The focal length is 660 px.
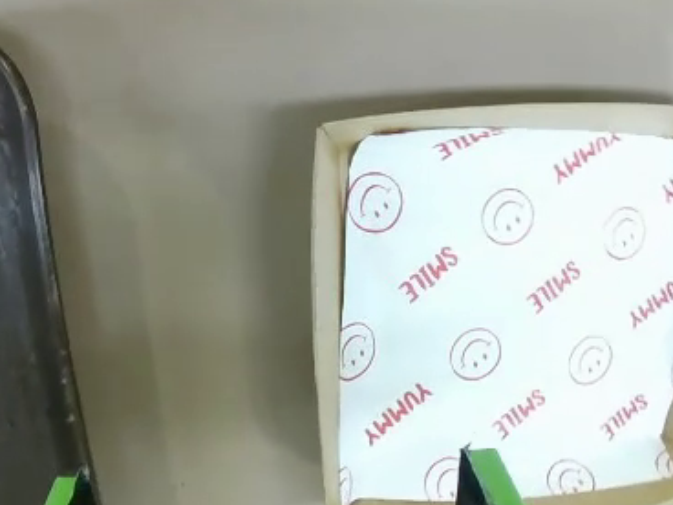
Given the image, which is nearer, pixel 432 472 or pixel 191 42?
pixel 191 42

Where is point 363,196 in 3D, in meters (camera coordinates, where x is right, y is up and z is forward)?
(0.008, 0.016, 0.191)

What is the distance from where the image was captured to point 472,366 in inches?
8.25

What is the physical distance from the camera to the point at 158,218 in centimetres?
18.6

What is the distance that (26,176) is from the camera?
170 mm

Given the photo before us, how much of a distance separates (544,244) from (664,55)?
79mm

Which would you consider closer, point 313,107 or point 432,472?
point 313,107

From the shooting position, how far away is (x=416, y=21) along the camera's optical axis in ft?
0.61

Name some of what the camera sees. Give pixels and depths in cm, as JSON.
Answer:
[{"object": "empty carton", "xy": [534, 315], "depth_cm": 20.9}]

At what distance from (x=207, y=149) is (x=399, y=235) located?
6.1 centimetres

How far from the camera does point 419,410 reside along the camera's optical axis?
0.21 metres

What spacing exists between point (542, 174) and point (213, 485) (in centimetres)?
14.5

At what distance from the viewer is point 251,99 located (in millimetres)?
184

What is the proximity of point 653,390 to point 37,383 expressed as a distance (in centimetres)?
21.3

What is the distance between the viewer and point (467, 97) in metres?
0.19

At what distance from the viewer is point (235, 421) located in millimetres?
202

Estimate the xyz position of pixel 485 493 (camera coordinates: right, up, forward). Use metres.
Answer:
(0.028, -0.044, 0.116)

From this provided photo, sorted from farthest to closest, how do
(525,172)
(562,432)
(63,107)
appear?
(562,432) → (525,172) → (63,107)
